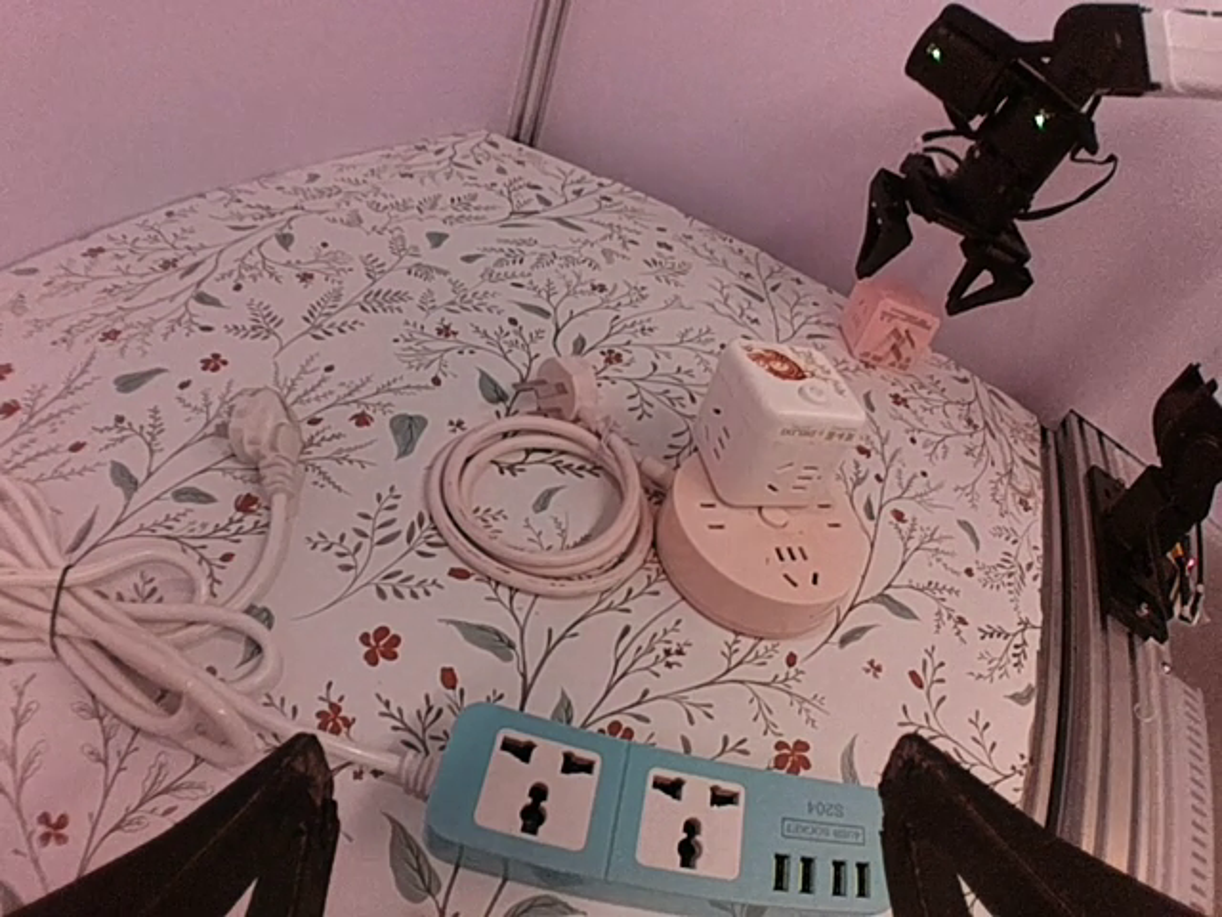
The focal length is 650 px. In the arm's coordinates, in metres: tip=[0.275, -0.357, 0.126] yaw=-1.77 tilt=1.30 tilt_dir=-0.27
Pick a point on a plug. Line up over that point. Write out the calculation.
Plug: at (566, 386)
Going straight down, the gripper lands at: (507, 901)
Offset right in the picture: about 0.002 m
Offset up in the picture: about 0.235 m
Picture right, in the arm's axes = (cos(yaw), sin(yaw)) = (cos(-1.77), sin(-1.77)) = (-0.198, -0.980)
Picture up, in the arm's axes = (-sin(yaw), cos(yaw)) = (0.980, -0.198)
Move = offset right * picture right + offset up * picture up = 0.002 * (-0.198, -0.980) + 0.235 * (0.980, -0.198) = (0.230, -0.048) m
Goal = tip + move = (0.275, -0.357) + (0.230, -0.048) = (0.505, -0.405) m
Length of the move = sqrt(0.230^2 + (-0.048)^2) = 0.235 m
Lined up before the move (within 0.02 m)? 0.235 >= 0.02, so no
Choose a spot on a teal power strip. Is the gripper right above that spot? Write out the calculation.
Teal power strip: at (548, 803)
Going straight down, the gripper lands at: (507, 901)
Offset right in the picture: about 0.007 m
Offset up in the picture: about 0.027 m
Picture right, in the arm's axes = (cos(yaw), sin(yaw)) = (cos(-1.77), sin(-1.77)) = (-0.198, -0.980)
Picture up, in the arm's axes = (-sin(yaw), cos(yaw)) = (0.980, -0.198)
Move = offset right * picture right + offset up * picture up = 0.007 * (-0.198, -0.980) + 0.027 * (0.980, -0.198) = (0.025, -0.012) m
Goal = tip + move = (0.275, -0.357) + (0.025, -0.012) = (0.300, -0.369) m
Length of the move = sqrt(0.025^2 + (-0.012)^2) = 0.028 m
Lined up (within 0.02 m)? 0.028 >= 0.02, so no
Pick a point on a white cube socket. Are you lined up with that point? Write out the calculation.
White cube socket: at (778, 421)
Going straight down, the gripper lands at: (507, 901)
Offset right in the picture: about 0.081 m
Offset up in the picture: about 0.168 m
Picture right, in the arm's axes = (cos(yaw), sin(yaw)) = (cos(-1.77), sin(-1.77)) = (-0.198, -0.980)
Picture up, in the arm's axes = (-sin(yaw), cos(yaw)) = (0.980, -0.198)
Move = offset right * picture right + offset up * picture up = 0.081 * (-0.198, -0.980) + 0.168 * (0.980, -0.198) = (0.149, -0.113) m
Goal = tip + move = (0.275, -0.357) + (0.149, -0.113) = (0.424, -0.470) m
Length of the move = sqrt(0.149^2 + (-0.113)^2) = 0.187 m
Lined up (within 0.02 m)? 0.187 >= 0.02, so no
